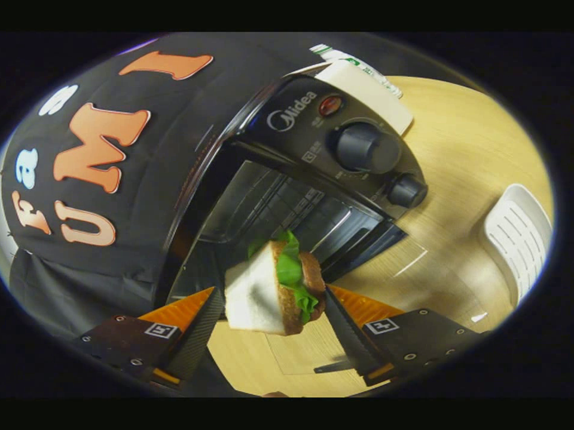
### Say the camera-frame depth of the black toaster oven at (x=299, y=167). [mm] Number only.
100

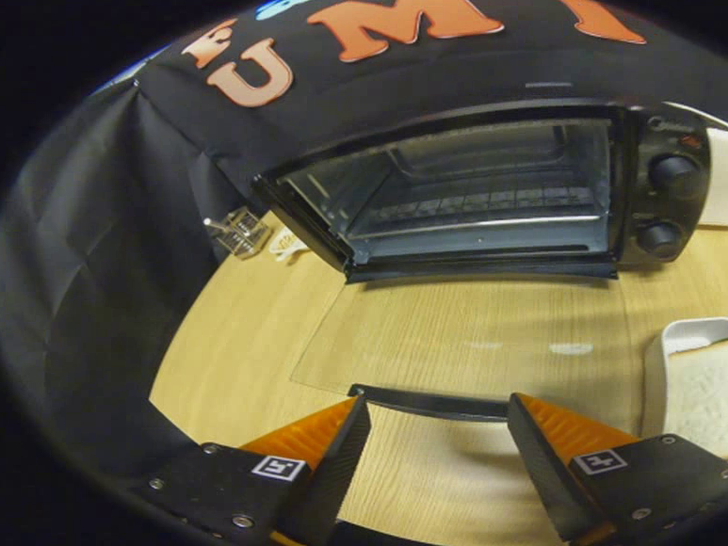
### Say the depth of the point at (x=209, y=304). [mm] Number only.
750

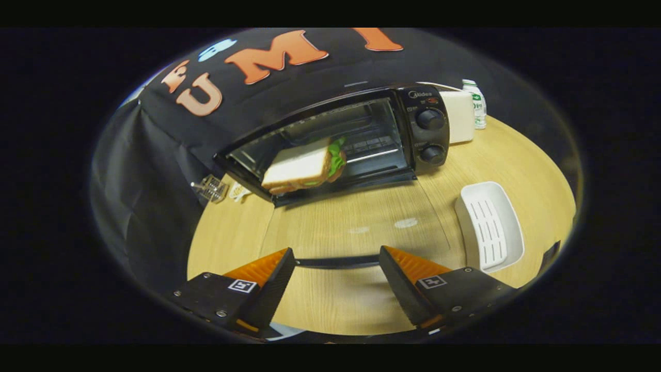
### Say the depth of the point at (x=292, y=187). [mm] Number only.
279

